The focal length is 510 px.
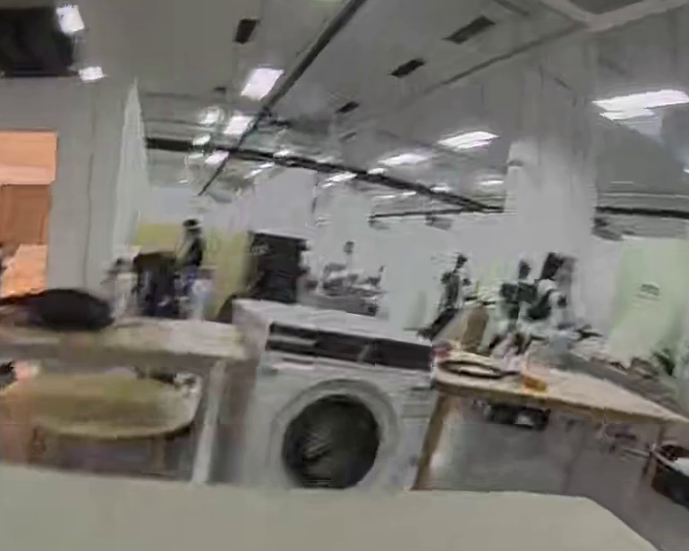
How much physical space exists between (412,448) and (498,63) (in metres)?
6.629

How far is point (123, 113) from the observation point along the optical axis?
18.914 feet

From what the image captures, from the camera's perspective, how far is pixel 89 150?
5.610 m

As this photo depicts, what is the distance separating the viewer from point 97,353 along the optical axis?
53.83 inches

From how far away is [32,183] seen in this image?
5.466 metres

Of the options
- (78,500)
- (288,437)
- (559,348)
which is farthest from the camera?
(559,348)

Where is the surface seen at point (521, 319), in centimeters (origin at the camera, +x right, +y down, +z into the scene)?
(169.8, 32.5, 484.3)

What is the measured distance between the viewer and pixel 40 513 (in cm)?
64.7

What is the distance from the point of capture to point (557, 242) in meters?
6.919

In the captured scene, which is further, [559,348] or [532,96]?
[532,96]

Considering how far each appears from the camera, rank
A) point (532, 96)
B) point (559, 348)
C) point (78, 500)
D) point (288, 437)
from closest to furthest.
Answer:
point (78, 500)
point (288, 437)
point (559, 348)
point (532, 96)

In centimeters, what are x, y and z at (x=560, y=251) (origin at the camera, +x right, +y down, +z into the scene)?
(300.5, -47.2, 695.5)

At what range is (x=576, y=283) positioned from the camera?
704.2cm

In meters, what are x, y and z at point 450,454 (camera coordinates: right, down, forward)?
(0.790, 1.177, 3.447)

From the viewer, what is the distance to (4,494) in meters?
0.669

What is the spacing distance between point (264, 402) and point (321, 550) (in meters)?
0.754

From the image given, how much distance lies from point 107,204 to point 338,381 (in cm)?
514.5

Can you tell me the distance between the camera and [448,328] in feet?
23.510

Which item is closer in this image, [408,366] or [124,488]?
[124,488]

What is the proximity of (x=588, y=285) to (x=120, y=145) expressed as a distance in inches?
244.79

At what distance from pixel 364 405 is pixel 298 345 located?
12.35 inches

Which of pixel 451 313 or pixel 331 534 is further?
pixel 451 313

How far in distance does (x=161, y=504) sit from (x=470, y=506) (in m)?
0.719
